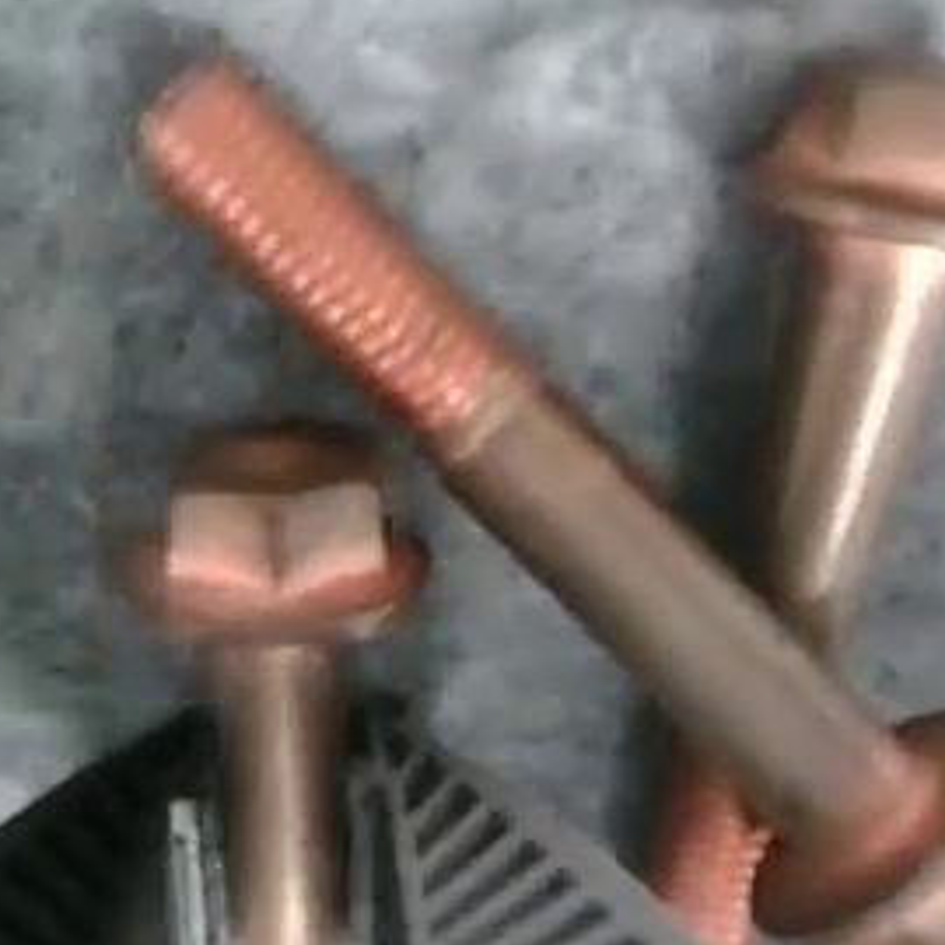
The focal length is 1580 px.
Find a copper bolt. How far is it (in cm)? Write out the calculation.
Pixel: (876, 810)
Opposite edges: (238, 270), (936, 870)
Size in the image = √((936 - 238)² + (870 - 270)²) = 920 px
Physical size ≈ 6.0 cm
Distance = focal length × physical size / size in the image = 1580 × 6.0 / 920 = 10.3 cm
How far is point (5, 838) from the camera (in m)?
0.107
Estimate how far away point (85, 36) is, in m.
0.096
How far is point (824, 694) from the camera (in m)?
0.106
